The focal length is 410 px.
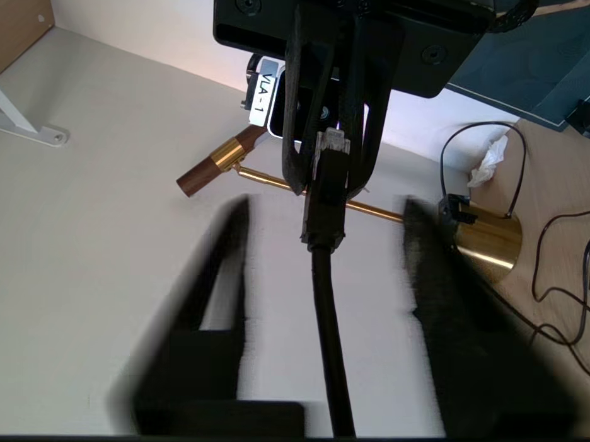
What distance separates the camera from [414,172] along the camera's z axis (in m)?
0.783

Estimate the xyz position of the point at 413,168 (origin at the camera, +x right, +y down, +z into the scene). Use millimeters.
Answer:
(228, -101, 789)

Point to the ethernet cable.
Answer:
(329,320)

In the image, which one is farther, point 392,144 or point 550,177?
point 392,144

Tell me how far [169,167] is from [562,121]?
0.597 meters

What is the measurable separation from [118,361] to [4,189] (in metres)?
0.317

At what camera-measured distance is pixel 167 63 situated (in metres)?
0.801

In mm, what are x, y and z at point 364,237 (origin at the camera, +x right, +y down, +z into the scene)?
(115, 27, 680)

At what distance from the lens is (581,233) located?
493mm

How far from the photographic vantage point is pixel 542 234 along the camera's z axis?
21.93 inches

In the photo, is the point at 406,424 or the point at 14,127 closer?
the point at 406,424

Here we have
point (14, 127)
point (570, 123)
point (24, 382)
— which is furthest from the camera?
point (14, 127)

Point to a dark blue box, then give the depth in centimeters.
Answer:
(549, 62), 51.8 centimeters

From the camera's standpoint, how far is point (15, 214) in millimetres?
580

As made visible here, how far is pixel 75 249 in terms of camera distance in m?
0.573

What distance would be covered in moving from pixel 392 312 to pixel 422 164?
1.075 ft

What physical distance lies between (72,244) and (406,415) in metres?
0.516

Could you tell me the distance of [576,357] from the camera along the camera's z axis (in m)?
0.437

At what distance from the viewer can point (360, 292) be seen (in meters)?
0.621
